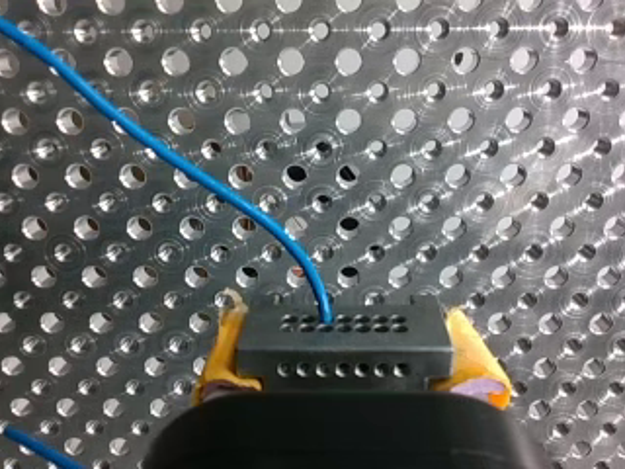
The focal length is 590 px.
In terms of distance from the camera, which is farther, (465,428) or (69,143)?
(69,143)

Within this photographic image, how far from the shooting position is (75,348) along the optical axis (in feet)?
0.809

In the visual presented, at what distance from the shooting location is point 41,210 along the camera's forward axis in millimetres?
228

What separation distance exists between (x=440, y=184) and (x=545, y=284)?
0.059 meters

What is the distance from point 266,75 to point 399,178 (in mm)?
61

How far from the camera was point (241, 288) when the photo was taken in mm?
235

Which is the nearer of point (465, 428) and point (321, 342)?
point (465, 428)

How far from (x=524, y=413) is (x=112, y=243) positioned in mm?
183

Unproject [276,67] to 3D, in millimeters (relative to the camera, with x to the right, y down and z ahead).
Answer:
(-13, -58, 208)

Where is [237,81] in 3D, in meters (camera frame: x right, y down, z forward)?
(-0.026, -0.054, 0.210)

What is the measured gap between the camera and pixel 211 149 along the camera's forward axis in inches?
8.59

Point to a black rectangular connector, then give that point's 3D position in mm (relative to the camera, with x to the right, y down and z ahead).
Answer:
(344, 339), at (6, 20, 113)

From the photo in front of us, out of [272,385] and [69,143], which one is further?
[69,143]

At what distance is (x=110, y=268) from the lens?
0.234m

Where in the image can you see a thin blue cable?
(211,184)

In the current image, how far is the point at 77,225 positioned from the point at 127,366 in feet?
0.205

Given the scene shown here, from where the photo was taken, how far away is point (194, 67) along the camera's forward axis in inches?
8.25

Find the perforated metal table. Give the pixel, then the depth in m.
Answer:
(553,147), 0.211 m

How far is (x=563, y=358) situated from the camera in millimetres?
237

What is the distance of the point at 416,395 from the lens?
0.084 m
